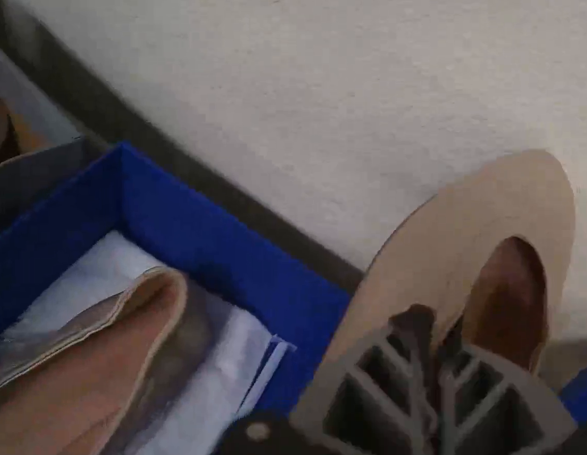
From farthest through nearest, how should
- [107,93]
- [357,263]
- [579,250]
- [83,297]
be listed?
[107,93] > [357,263] > [83,297] > [579,250]

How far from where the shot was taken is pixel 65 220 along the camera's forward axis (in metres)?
0.294

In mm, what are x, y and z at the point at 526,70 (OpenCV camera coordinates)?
(100, -70, 203)

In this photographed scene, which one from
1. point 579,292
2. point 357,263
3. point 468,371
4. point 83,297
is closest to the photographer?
point 468,371

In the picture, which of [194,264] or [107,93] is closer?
[194,264]

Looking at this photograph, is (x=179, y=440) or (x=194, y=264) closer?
(x=179, y=440)

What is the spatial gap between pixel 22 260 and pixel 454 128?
232 millimetres

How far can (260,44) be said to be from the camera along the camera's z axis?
0.283 meters

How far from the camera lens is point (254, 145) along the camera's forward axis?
348mm

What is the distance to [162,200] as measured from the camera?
1.035 ft

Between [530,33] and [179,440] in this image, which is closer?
[530,33]

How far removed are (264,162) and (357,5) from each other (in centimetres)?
14.6

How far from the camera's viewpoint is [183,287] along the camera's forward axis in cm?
27.2

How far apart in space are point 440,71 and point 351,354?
0.170 metres

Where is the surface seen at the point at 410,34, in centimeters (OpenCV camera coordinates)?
(5.1, -9.1, 22.6)

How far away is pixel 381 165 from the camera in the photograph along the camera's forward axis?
0.967 feet

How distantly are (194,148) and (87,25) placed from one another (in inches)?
4.37

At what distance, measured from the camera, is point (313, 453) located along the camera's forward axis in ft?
0.253

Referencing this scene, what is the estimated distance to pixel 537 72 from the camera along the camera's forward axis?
0.659 ft

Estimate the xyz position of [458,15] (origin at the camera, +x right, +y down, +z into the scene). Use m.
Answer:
(0.069, -0.093, 0.205)

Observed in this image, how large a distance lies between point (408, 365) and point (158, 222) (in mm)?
256

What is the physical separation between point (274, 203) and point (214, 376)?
0.418 ft

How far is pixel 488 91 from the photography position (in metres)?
0.221
